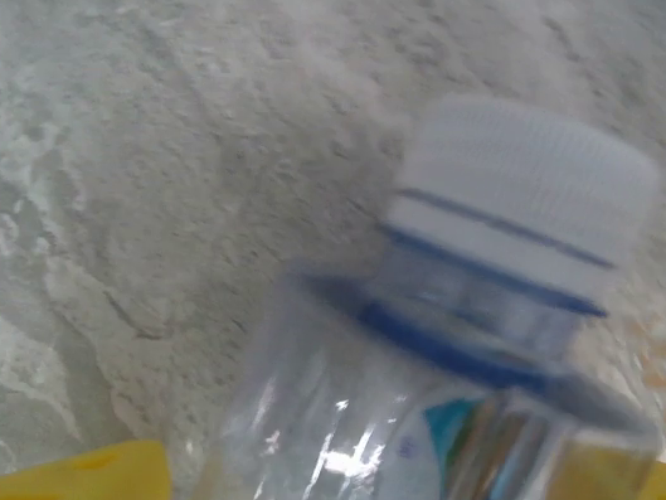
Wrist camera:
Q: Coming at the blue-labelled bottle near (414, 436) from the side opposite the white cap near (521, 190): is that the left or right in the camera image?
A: left
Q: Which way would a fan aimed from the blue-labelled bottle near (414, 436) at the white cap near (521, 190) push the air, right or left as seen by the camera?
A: right
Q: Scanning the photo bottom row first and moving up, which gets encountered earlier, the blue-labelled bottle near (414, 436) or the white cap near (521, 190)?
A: the blue-labelled bottle
